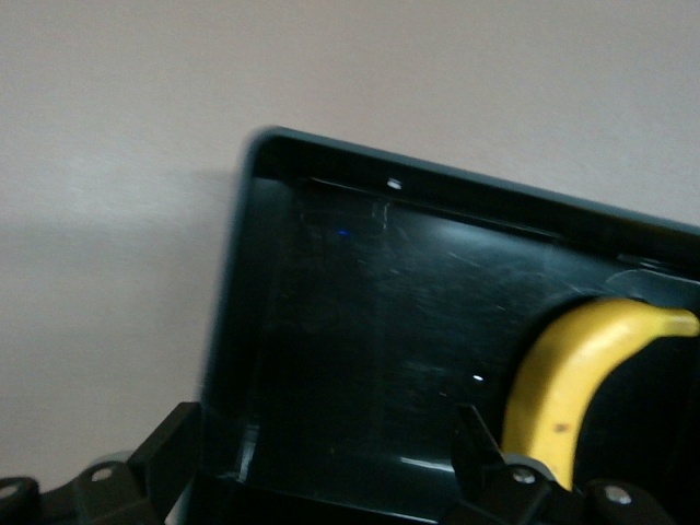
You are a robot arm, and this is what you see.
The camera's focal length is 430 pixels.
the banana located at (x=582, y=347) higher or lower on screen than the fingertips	Higher
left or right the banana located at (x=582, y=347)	Right
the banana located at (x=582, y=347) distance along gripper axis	0.088 meters
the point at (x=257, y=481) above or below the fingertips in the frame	Below
